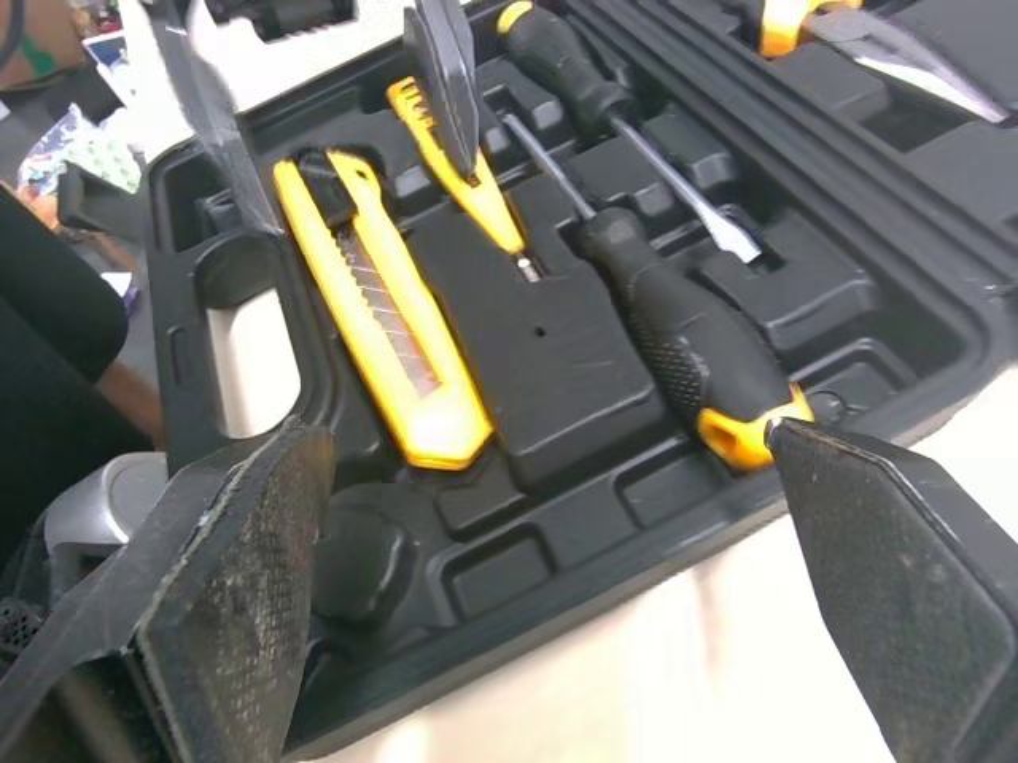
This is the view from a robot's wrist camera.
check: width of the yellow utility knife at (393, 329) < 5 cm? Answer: yes
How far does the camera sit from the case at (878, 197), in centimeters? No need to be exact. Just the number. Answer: 15
